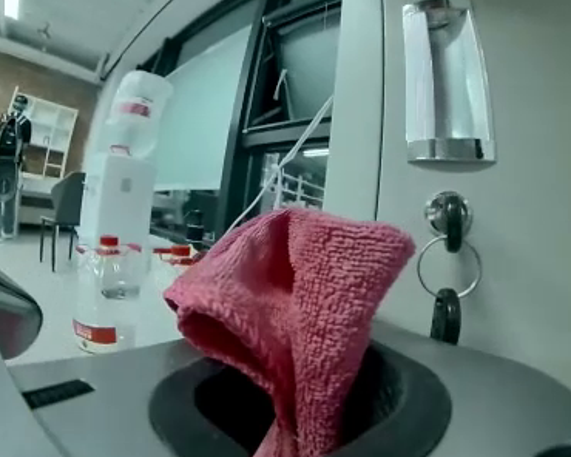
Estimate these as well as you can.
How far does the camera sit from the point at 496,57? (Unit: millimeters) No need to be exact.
75 mm
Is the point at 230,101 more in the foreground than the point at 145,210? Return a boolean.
false
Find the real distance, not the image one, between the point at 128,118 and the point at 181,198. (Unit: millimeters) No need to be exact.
861 mm
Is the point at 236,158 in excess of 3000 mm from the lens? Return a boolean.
false
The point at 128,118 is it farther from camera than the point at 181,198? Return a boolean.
false
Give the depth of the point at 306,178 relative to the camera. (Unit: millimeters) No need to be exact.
1193 mm
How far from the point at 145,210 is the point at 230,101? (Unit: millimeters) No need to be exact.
856 mm
